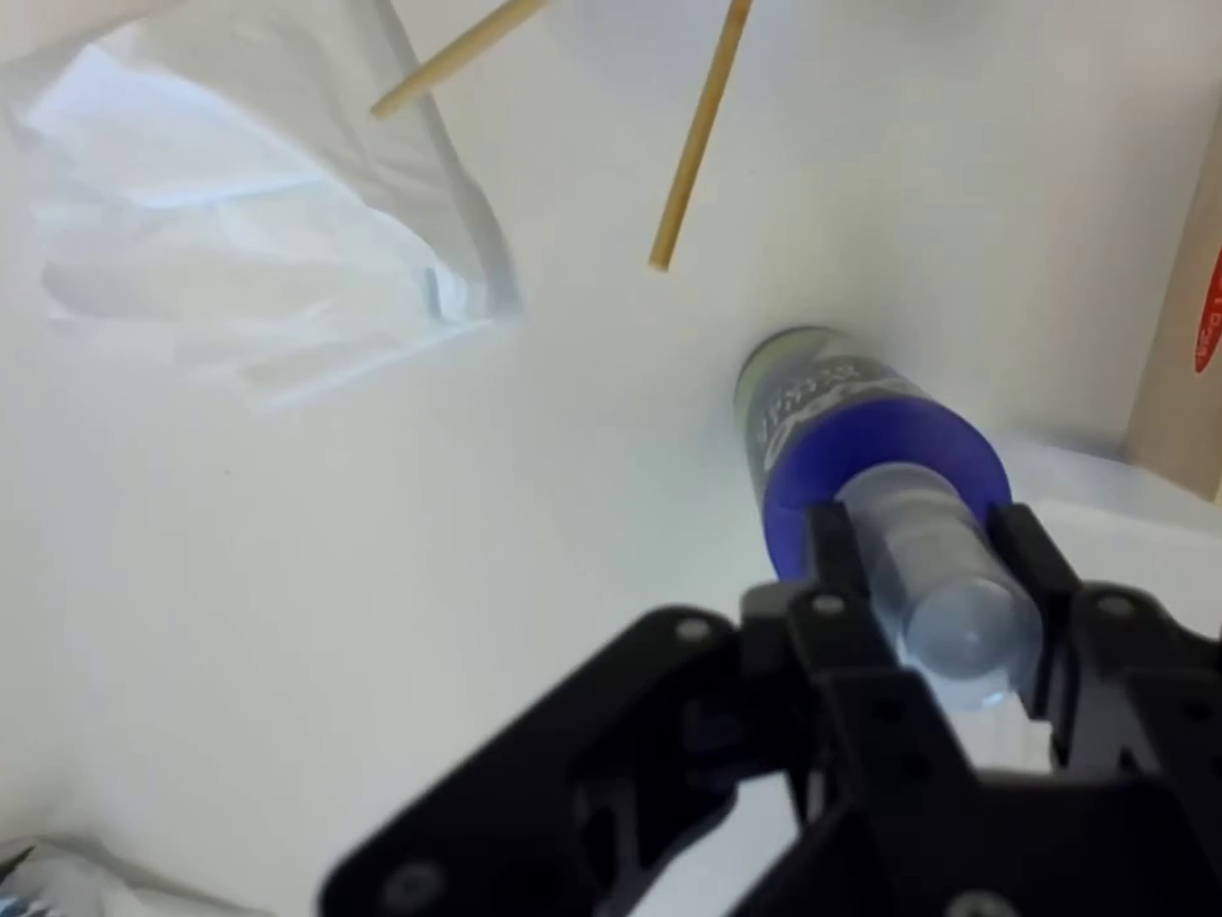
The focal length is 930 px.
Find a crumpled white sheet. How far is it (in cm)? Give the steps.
Location: (242, 241)
Opposite edges: (42, 266), (443, 127)
Span in the image = √((443 − 42)² + (266 − 127)²) = 424 px
Physical span ≈ 13.6 cm
Depth = focal length × physical span / span in the image = 930 × 13.6 / 424 = 29.8 cm
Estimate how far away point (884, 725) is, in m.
0.095
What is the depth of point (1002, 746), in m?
0.381
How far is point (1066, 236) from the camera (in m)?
0.332
